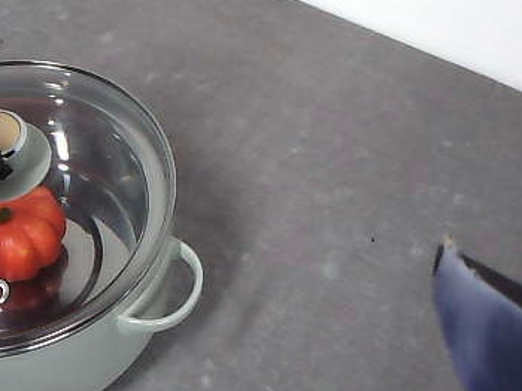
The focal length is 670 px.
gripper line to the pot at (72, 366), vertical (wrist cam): down by 0.224 m
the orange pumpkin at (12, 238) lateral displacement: left by 0.133 m
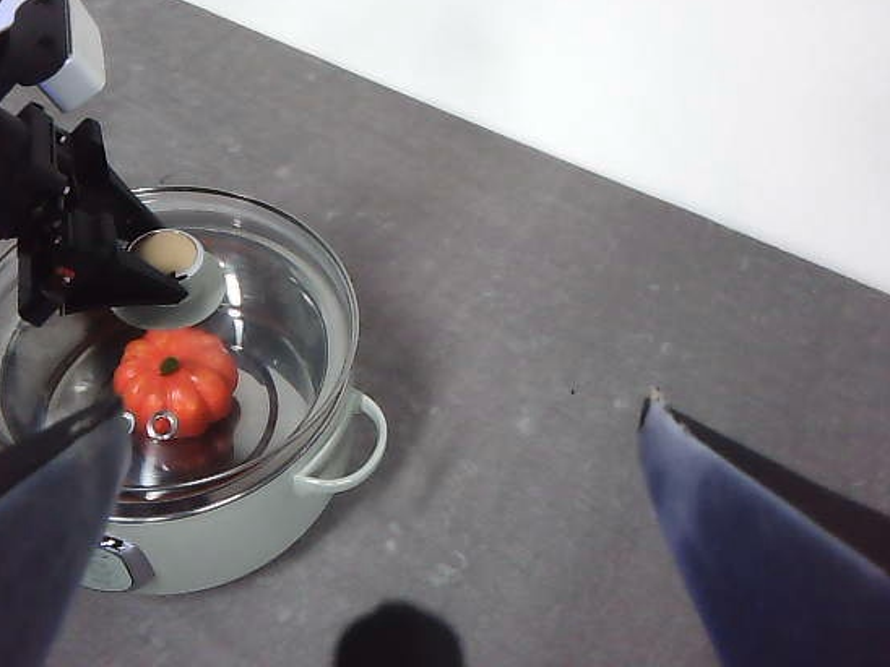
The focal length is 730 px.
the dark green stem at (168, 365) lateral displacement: left by 0.141 m
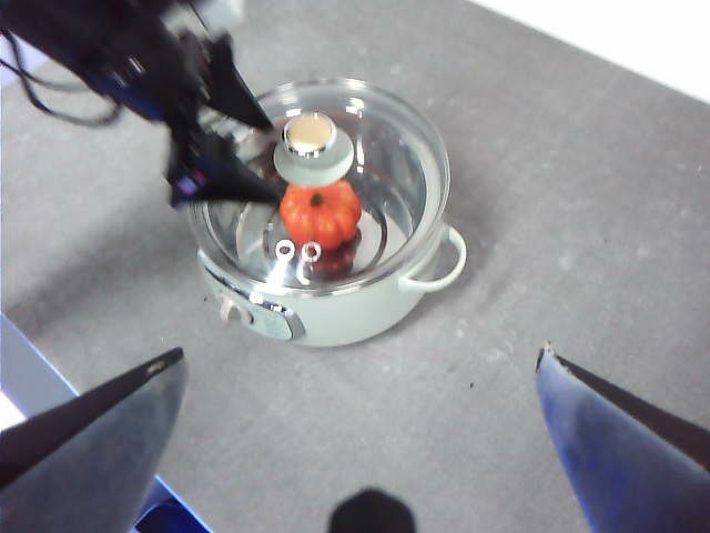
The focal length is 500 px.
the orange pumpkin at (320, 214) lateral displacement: left by 0.041 m
